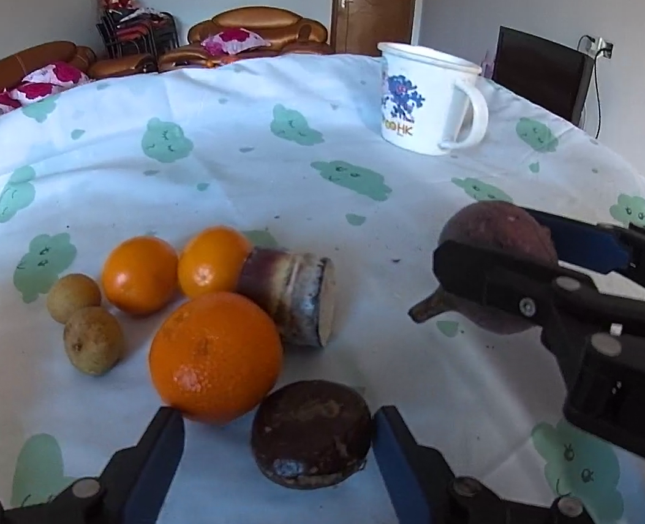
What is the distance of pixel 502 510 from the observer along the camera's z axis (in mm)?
59

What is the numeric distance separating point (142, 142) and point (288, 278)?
0.812ft

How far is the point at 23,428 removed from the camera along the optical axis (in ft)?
0.339

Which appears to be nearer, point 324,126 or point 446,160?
point 446,160

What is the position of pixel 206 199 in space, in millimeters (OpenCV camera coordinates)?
(-74, -42, 235)

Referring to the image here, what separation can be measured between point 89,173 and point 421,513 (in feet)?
1.016

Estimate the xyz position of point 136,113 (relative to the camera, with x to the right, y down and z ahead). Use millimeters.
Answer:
(-167, -146, 301)

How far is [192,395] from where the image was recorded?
103 mm

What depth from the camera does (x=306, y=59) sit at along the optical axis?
0.381 metres

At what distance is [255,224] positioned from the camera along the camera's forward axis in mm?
216

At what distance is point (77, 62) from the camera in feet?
7.965

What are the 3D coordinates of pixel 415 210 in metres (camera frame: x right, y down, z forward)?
(0.063, -0.035, 0.247)

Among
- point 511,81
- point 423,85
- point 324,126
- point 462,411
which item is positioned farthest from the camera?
point 511,81

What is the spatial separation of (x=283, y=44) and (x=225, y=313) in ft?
11.834

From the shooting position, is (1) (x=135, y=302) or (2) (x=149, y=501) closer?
(2) (x=149, y=501)

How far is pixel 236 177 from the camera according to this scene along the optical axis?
0.257 m

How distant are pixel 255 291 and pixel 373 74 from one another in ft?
1.196

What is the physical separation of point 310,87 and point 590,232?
0.318 meters

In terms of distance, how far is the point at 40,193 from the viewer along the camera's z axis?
0.237 meters

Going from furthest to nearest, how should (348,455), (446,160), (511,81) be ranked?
(511,81) → (446,160) → (348,455)

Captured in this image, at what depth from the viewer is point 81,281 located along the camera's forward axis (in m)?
0.146

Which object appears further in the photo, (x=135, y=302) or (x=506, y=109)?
(x=506, y=109)
